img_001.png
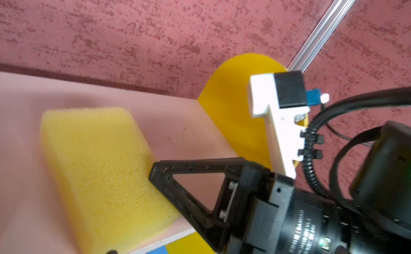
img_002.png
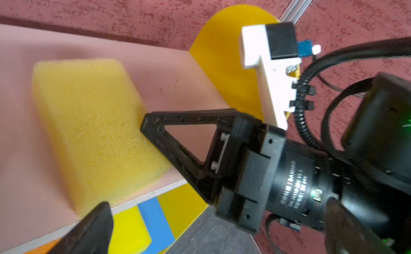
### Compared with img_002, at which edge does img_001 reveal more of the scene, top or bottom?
top

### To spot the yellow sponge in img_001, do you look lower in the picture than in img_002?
yes

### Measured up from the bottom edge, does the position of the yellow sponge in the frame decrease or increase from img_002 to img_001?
decrease

